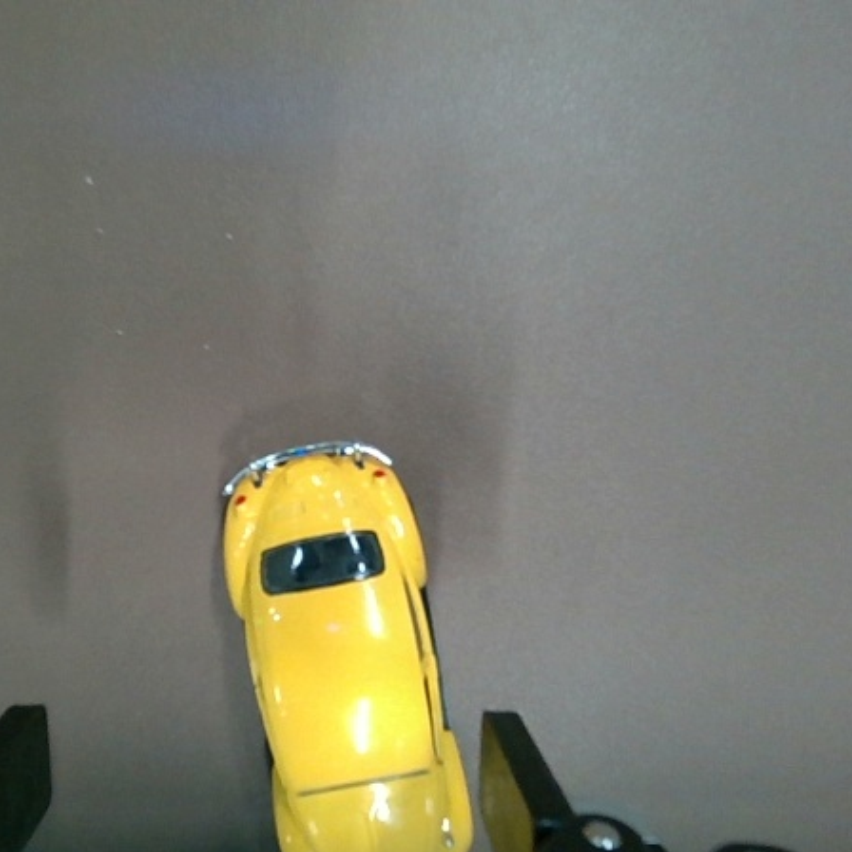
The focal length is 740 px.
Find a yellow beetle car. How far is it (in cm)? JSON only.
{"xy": [322, 542], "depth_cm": 15.0}
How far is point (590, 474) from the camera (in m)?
0.18
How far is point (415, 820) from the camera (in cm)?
14.9
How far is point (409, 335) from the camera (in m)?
0.17
